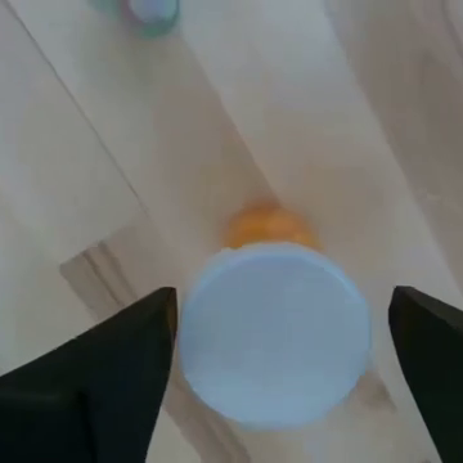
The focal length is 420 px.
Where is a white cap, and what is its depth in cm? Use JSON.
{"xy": [274, 328], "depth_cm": 9.1}
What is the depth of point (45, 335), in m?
0.169
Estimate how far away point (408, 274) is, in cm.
15.9
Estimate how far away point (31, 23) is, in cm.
13.7
